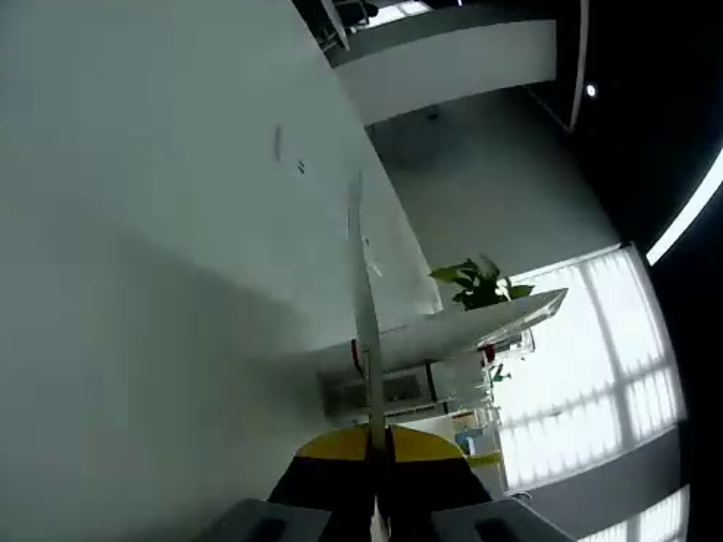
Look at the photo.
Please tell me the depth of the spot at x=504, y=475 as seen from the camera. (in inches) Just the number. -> 71.0
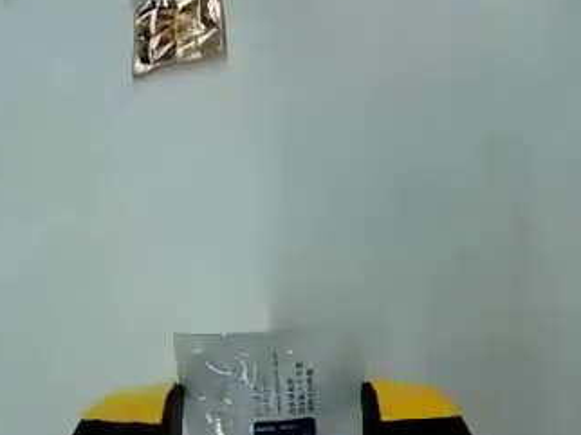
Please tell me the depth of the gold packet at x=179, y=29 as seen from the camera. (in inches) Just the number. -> 8.4
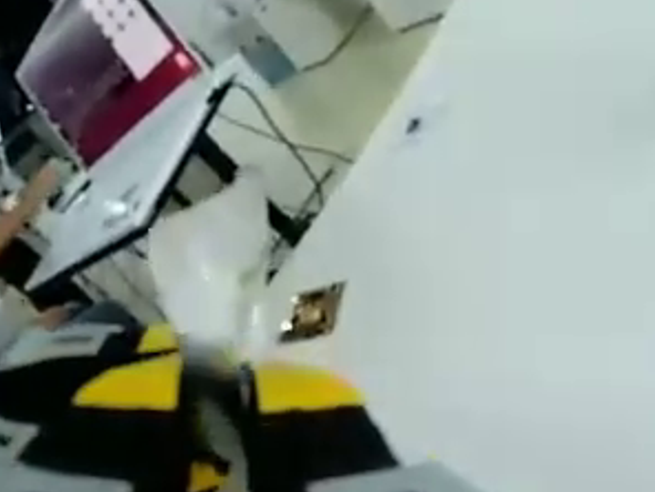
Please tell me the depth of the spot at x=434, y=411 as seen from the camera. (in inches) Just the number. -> 11.2
